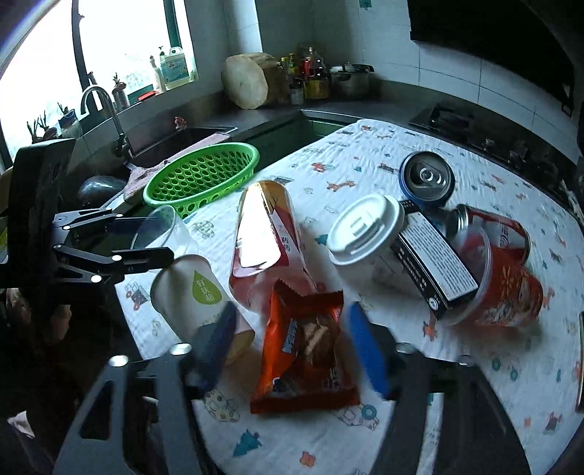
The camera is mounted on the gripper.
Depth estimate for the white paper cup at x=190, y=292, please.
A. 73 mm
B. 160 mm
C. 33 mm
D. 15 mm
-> B
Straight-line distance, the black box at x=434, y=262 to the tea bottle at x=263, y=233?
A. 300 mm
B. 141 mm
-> B
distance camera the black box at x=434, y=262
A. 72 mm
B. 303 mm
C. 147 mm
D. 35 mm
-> C
